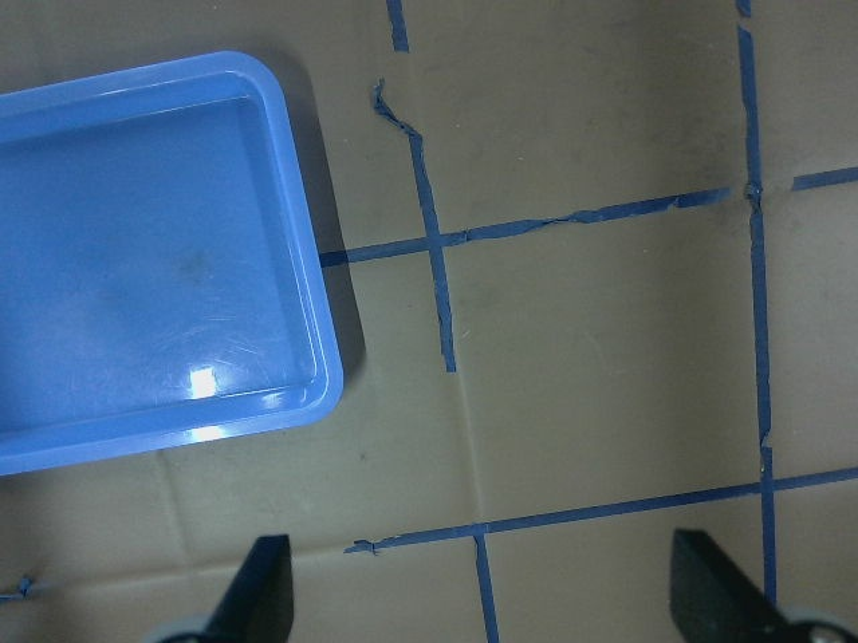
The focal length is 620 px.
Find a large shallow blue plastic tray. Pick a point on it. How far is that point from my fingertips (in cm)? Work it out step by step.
Where the fingertips would meet: at (477, 545), depth: about 16.0 cm
Large shallow blue plastic tray: at (165, 315), depth: about 47.5 cm
Ahead = object depth - fingertip depth = 47.5 - 16.0 = 31.5 cm
Right of the fingertips: about -21.4 cm
Down from the fingertips: about -6.2 cm
Distance = sqrt(ahead^2 + right^2 + down^2) = sqrt(31.5^2 + (-21.4)^2 + (-6.2)^2) = 38.6 cm
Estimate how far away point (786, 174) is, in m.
0.451
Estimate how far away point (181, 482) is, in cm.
50.7
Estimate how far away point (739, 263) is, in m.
0.465
